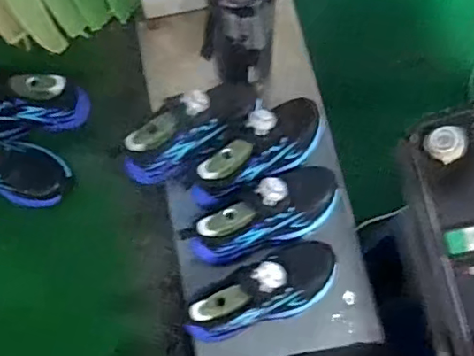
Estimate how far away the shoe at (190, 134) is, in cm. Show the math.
Edges: (136, 182), (244, 84)
Real size across the view ≈ 19.0 cm
Size in the image = √((244 − 136)² + (182 − 84)²) = 146 px
Focal length ≈ 540 px
Depth = focal length × real size ÷ size in the image = 540 × 19.0 ÷ 146 = 70.3 cm
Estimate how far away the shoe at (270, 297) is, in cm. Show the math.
Edges: (189, 332), (335, 255)
Real size across the view ≈ 20.1 cm
Size in the image = √((335 − 189)² + (332 − 255)²) = 165 px
Depth = focal length × real size ÷ size in the image = 540 × 20.1 ÷ 165 = 65.8 cm
